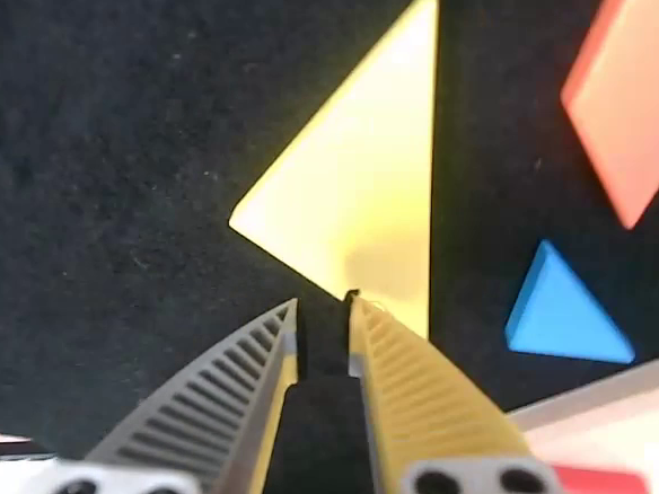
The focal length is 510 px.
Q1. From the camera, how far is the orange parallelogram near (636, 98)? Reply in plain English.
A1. In this image, the depth of the orange parallelogram near (636, 98) is roughly 4.1in.

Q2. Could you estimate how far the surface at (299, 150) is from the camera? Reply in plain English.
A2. The estimated depth of the surface at (299, 150) from the camera is 4.6in.

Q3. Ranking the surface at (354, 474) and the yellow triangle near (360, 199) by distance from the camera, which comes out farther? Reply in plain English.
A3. Of the surface at (354, 474) and the yellow triangle near (360, 199), the camera is farther from the surface at (354, 474).

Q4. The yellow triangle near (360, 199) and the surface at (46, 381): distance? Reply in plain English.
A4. The vector from the yellow triangle near (360, 199) to the surface at (46, 381) has a length of 5.6in.

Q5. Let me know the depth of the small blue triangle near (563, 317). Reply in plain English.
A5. The depth of the small blue triangle near (563, 317) is 5.5in.

